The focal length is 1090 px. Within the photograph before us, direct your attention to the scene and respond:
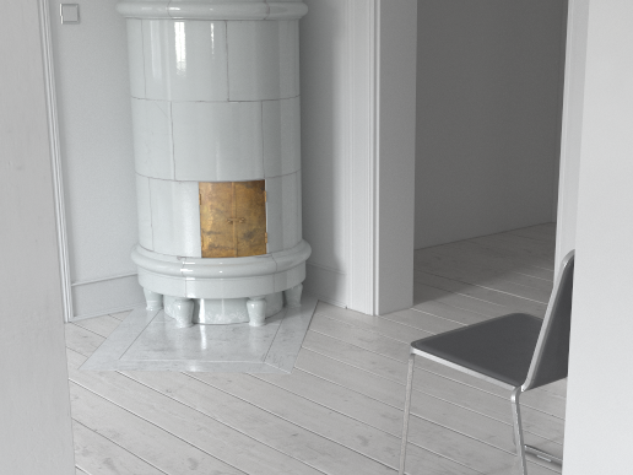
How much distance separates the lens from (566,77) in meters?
3.79

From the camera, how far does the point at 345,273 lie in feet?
16.0

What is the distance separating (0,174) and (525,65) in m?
5.49

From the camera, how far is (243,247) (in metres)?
4.53

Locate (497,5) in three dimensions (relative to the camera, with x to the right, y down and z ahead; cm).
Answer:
(102, -129, 614)

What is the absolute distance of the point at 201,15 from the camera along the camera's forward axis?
4.28m

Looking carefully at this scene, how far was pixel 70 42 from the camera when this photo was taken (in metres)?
4.57

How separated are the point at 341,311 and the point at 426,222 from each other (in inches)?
53.5

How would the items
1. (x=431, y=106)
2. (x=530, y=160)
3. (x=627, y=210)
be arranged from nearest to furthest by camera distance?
1. (x=627, y=210)
2. (x=431, y=106)
3. (x=530, y=160)

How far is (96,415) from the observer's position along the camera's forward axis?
3.68m

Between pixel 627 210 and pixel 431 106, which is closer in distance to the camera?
pixel 627 210

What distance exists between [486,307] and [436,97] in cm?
151

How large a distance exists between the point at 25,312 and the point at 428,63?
4839 millimetres

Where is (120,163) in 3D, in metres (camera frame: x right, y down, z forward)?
(-0.84, -0.31, 4.80)

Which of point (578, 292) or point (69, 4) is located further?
point (69, 4)

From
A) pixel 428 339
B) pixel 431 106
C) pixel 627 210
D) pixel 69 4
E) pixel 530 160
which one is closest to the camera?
pixel 627 210

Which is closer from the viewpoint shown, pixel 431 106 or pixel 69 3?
pixel 69 3

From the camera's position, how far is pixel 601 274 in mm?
2274

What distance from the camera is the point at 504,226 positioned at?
649 cm

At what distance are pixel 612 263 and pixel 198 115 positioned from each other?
2459 mm

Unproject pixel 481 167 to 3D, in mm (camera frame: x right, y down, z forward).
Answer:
(953, -404, 6270)

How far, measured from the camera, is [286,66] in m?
4.52

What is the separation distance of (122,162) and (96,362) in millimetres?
994
